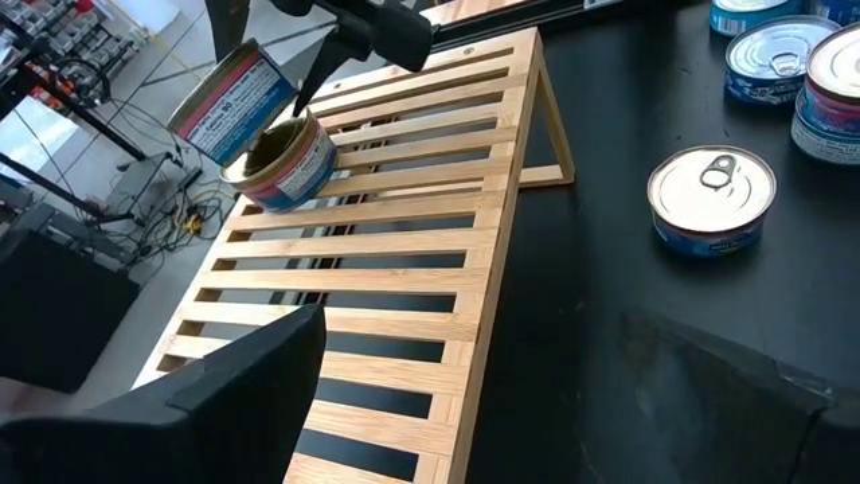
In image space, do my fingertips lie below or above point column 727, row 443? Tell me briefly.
The fingertips appear above point column 727, row 443 in the photo.
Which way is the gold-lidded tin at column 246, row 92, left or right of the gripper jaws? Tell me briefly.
From what I can see, left.
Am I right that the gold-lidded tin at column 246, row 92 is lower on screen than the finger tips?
No.
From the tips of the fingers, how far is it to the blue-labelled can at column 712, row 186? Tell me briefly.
Around 31.9 centimetres to the blue-labelled can at column 712, row 186.
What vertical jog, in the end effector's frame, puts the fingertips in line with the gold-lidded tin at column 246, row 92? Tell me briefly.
Estimate: 5.3 centimetres up.
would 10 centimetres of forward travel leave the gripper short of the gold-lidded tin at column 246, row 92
yes
